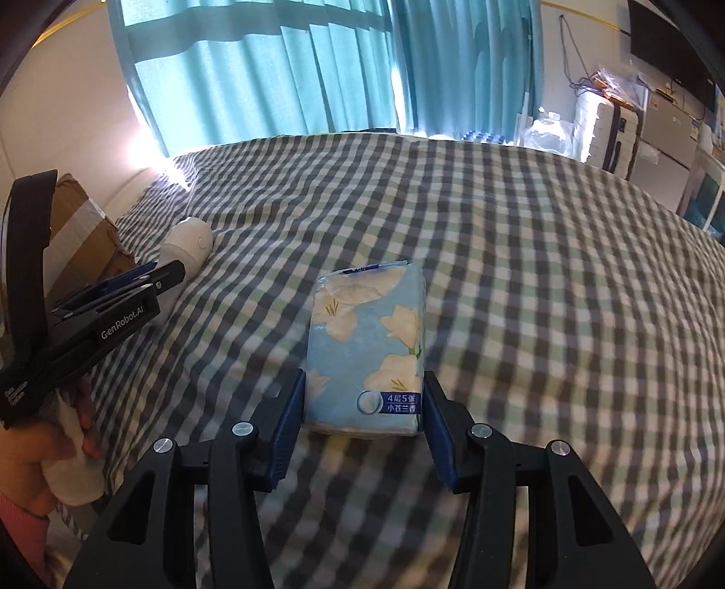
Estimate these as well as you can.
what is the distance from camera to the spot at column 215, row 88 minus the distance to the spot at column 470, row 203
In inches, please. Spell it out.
Fifteen inches
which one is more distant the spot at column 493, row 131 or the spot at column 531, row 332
The spot at column 493, row 131
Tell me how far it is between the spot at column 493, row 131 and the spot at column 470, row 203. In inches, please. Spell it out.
Sixty-nine inches
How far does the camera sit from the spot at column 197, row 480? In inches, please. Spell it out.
Two inches
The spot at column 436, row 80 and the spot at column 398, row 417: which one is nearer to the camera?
The spot at column 398, row 417
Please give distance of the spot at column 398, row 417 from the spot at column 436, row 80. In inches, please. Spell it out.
Seventy-six inches
